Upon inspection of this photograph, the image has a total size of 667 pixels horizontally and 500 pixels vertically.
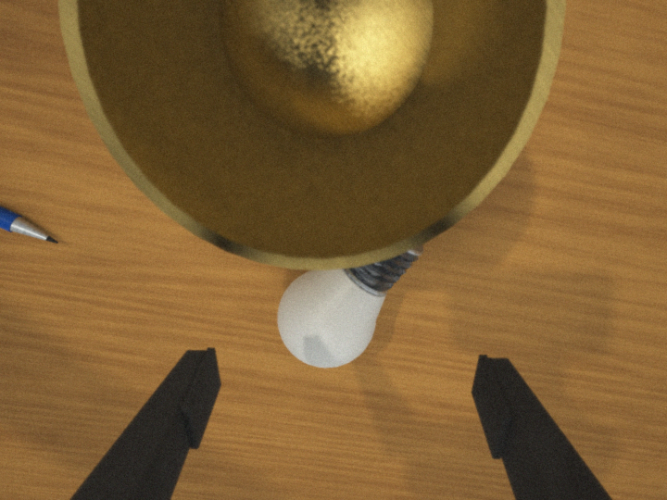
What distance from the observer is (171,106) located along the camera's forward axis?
10.7 centimetres

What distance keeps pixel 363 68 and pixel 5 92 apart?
0.145 meters

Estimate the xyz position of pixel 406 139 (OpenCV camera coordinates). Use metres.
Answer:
(0.024, -0.036, 0.139)

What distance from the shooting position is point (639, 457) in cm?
28.5

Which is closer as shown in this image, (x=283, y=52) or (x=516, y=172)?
(x=283, y=52)

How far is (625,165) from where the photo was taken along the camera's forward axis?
18.6cm

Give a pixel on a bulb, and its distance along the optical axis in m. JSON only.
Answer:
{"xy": [337, 309], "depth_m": 0.177}

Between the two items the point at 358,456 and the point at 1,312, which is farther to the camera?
the point at 358,456

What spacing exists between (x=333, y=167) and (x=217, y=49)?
0.061 metres

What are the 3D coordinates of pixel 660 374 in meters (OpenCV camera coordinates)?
(0.189, 0.072, 0.247)

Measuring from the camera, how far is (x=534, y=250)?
0.207m

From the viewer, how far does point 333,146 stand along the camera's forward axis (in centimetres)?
16.7

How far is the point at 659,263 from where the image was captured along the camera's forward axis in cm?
21.0

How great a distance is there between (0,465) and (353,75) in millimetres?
348

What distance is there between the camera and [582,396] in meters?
0.257

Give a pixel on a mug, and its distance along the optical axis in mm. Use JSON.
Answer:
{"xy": [314, 114], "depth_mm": 172}

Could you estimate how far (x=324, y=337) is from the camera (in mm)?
177

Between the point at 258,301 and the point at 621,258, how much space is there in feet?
0.597

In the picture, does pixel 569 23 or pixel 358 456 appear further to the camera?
pixel 358 456
